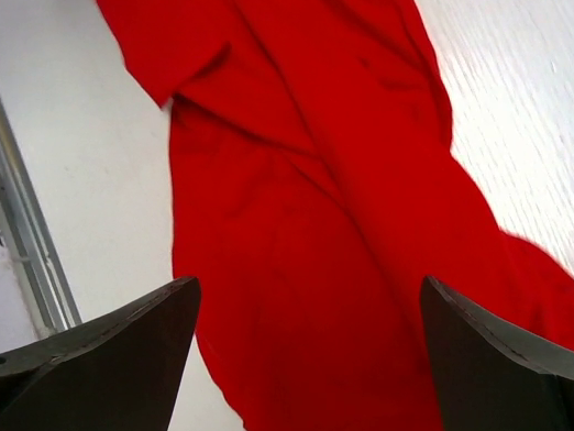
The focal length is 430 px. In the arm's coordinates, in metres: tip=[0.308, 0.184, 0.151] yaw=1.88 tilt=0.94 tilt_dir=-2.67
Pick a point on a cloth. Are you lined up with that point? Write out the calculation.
Cloth: at (322, 195)
Where the gripper would land if lowered vertically: (359, 274)
Offset right in the picture: about -0.024 m
Offset up in the picture: about 0.050 m
Picture right, in the arm's axes = (cos(yaw), sin(yaw)) = (cos(1.88), sin(1.88)) = (-0.304, 0.953)
Picture up, in the arm's axes = (-sin(yaw), cos(yaw)) = (-0.953, -0.304)
Move = offset right * picture right + offset up * picture up = -0.024 * (-0.304, 0.953) + 0.050 * (-0.953, -0.304) = (-0.040, -0.038) m
New position = tip + move = (0.308, 0.184) + (-0.040, -0.038) = (0.268, 0.146) m
Distance to move = sqrt((-0.040)^2 + (-0.038)^2) = 0.055 m
Lined up (within 0.02 m)? 0.055 >= 0.02, so no
